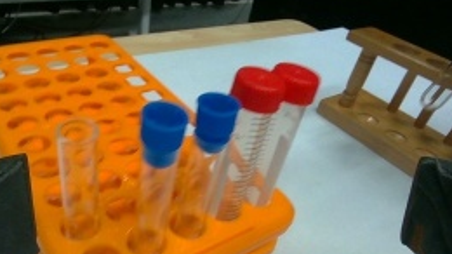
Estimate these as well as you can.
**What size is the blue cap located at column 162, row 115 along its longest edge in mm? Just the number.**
22

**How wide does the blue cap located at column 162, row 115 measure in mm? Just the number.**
14

